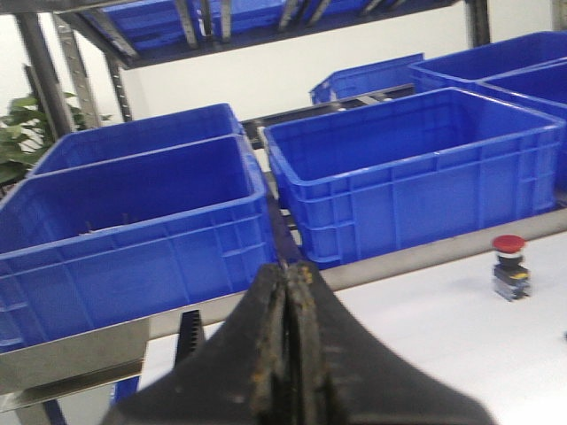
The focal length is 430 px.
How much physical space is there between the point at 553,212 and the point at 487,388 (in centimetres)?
39.4

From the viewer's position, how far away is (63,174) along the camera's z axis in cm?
84.9

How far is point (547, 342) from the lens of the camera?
47.9 centimetres

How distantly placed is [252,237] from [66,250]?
0.796 feet

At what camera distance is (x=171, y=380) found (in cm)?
6.4

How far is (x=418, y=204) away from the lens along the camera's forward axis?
659 mm

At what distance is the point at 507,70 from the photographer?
127.4 cm

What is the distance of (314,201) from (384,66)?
1418mm

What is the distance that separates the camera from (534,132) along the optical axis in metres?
0.647

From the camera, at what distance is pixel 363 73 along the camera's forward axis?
73.82 inches

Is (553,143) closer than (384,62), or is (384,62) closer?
(553,143)

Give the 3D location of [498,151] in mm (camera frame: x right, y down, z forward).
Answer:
(318, -61, 649)

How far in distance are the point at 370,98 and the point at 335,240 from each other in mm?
995

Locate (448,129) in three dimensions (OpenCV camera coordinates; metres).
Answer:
(0.360, -0.138, 0.956)

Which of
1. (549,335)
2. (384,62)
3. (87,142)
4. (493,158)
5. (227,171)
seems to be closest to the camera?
(549,335)

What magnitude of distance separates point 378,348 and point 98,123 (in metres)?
1.732

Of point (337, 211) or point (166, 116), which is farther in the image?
point (166, 116)

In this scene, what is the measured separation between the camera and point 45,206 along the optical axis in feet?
2.795

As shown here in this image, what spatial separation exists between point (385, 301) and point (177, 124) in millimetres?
769

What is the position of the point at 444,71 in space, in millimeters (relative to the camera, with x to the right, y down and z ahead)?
(458, -348, 1251)

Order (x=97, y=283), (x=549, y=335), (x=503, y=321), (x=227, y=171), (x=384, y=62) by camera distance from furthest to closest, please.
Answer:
(x=384, y=62) > (x=227, y=171) > (x=97, y=283) > (x=503, y=321) > (x=549, y=335)

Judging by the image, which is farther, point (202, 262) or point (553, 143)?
point (553, 143)

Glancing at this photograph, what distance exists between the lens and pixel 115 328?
62.2 centimetres
